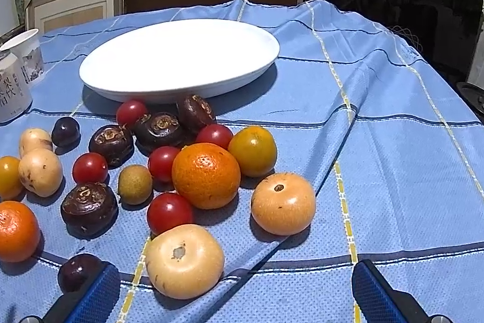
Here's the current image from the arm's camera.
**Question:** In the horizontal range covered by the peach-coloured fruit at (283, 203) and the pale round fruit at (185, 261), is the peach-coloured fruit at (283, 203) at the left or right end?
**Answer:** right

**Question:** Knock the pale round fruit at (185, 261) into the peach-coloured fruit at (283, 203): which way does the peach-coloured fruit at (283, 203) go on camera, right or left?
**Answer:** right

